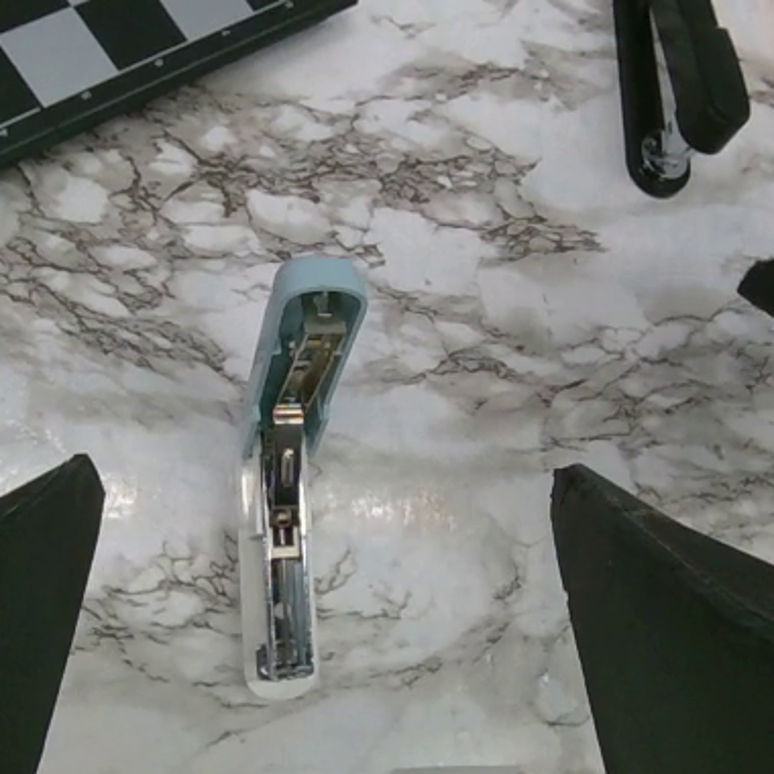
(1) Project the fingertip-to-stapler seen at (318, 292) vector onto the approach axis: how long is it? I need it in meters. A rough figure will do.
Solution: About 0.10 meters
